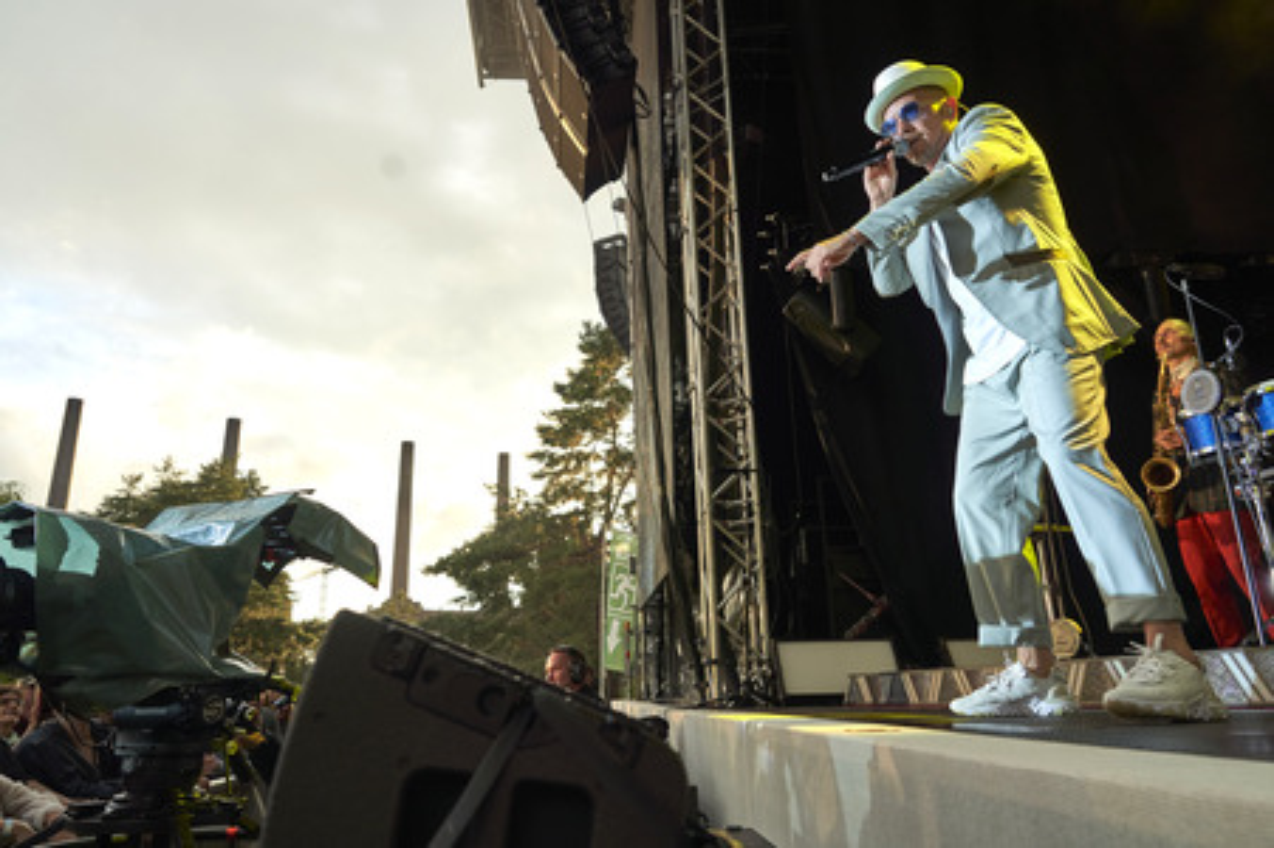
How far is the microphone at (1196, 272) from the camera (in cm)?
380.0
